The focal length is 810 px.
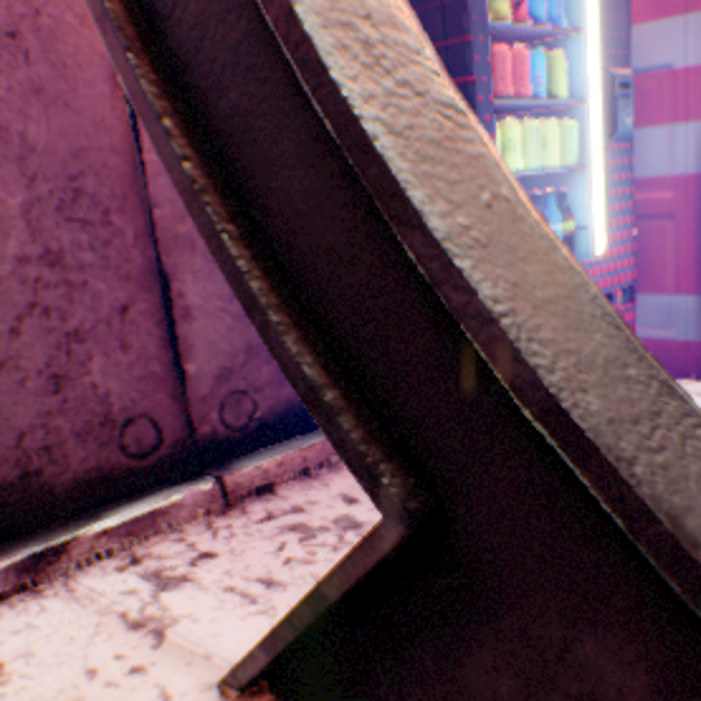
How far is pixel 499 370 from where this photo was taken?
1153 millimetres

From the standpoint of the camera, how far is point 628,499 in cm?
103

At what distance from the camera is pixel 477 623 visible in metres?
1.40

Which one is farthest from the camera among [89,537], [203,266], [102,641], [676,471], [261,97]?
[203,266]

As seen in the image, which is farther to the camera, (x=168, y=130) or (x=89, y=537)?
(x=89, y=537)

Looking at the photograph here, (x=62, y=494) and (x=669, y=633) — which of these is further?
(x=62, y=494)

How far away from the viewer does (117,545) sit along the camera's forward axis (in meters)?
2.98

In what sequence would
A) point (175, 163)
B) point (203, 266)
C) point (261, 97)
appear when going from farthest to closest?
point (203, 266) → point (175, 163) → point (261, 97)

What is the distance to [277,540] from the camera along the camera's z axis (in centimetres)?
292

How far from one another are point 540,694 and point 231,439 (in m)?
2.32

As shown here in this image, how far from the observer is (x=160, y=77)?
168 centimetres

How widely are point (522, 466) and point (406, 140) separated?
54 centimetres

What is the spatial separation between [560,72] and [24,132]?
2.05 metres

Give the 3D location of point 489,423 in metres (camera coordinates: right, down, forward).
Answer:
(0.23, 0.12, 1.28)

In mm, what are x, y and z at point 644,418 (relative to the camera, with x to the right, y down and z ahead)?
(434, 104, 1146)

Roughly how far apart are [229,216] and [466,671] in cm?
97

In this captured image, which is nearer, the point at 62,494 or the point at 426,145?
the point at 426,145

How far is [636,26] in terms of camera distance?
4186 millimetres

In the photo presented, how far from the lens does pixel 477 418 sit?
130cm

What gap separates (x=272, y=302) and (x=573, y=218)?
2.36 meters

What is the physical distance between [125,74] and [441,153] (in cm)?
71

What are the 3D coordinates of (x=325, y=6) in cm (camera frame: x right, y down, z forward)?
(-3, -54, 136)

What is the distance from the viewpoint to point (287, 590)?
252 centimetres
